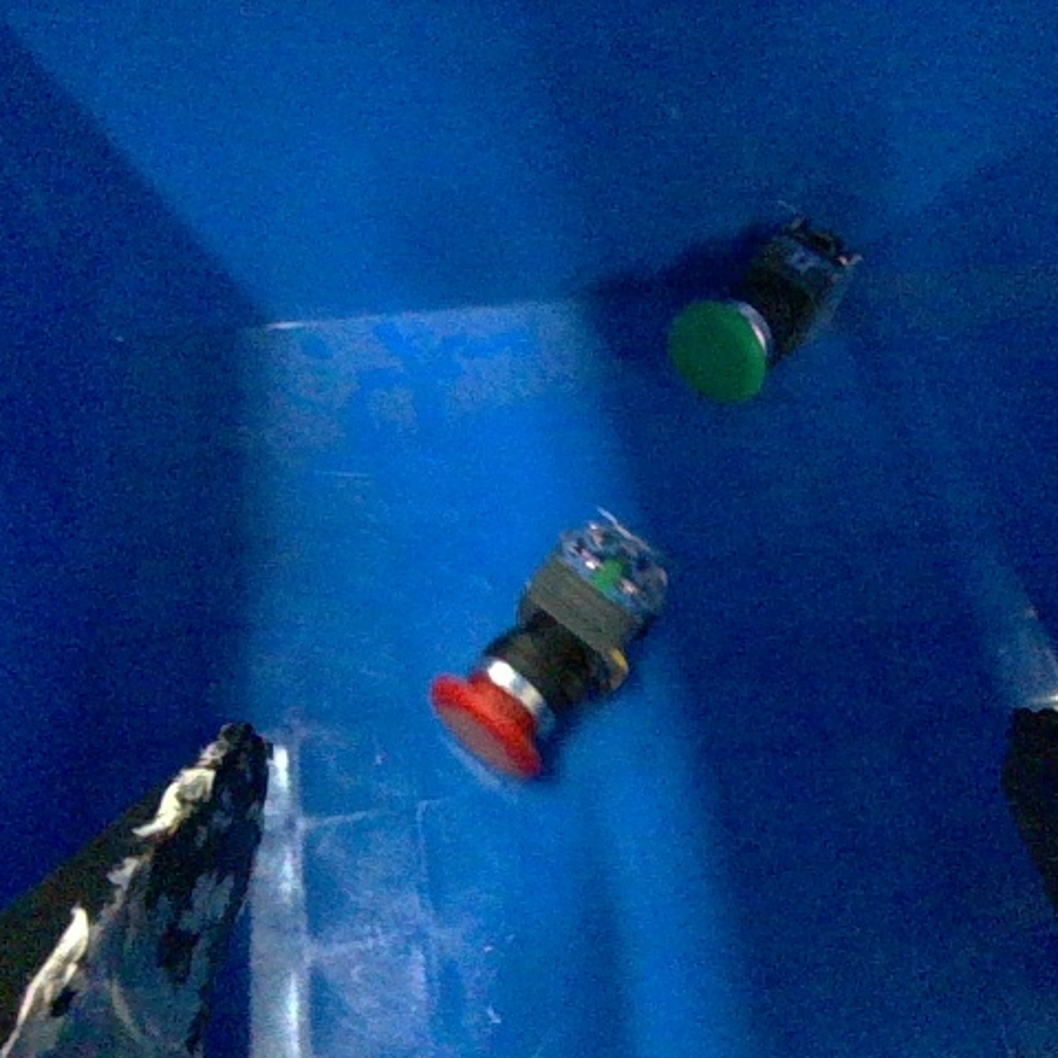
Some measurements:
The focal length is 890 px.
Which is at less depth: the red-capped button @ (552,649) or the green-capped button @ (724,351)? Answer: the red-capped button
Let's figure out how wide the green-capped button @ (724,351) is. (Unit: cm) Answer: Something like 3.3 cm.
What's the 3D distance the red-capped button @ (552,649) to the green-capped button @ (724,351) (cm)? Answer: Around 11.8 cm.
